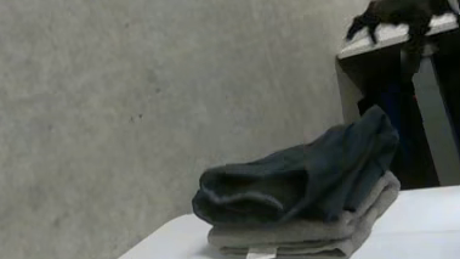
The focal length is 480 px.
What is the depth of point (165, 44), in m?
1.015
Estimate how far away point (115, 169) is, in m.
0.841
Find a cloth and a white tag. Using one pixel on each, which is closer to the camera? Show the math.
Cloth: at (319, 179), depth ≈ 55.7 cm
White tag: at (257, 254), depth ≈ 61.8 cm
Depths: 55.7 < 61.8
Closer: cloth
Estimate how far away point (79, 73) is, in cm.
82.0
